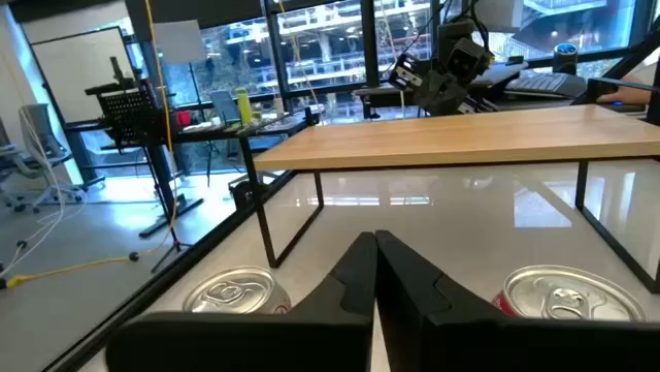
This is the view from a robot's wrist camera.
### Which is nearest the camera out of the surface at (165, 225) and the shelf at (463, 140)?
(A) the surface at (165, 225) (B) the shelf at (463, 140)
B

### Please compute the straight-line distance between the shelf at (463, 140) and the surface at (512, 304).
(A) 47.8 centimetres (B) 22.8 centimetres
B

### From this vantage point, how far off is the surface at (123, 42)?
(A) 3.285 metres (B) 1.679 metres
A

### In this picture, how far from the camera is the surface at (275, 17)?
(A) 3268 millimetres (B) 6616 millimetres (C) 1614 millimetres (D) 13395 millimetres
A

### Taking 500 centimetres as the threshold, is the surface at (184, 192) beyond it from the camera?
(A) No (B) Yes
A

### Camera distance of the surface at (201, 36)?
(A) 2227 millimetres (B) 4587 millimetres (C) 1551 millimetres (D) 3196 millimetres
D

